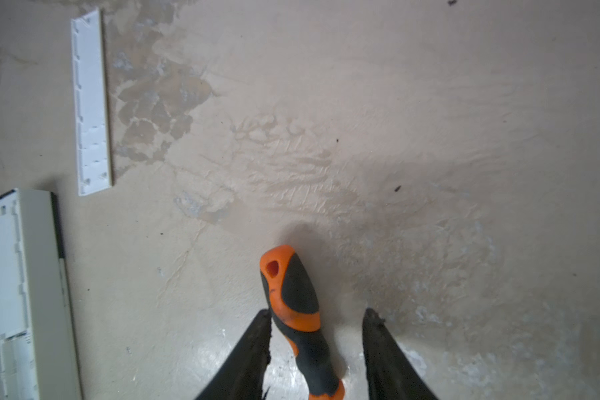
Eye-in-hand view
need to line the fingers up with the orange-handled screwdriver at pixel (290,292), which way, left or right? left
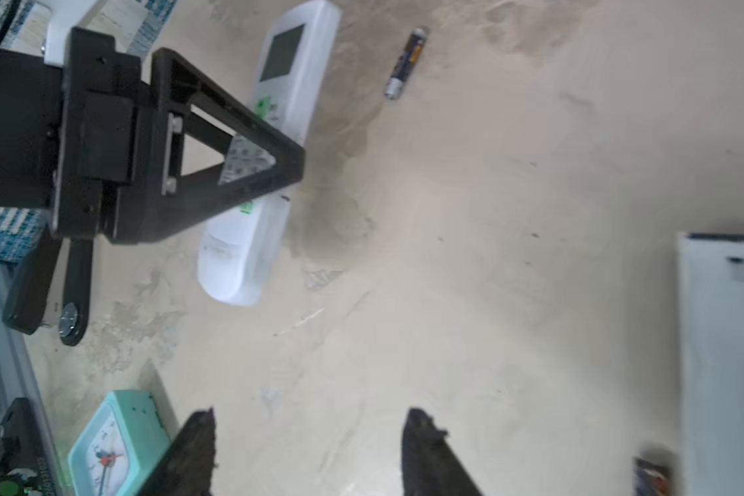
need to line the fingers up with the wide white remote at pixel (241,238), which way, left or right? left
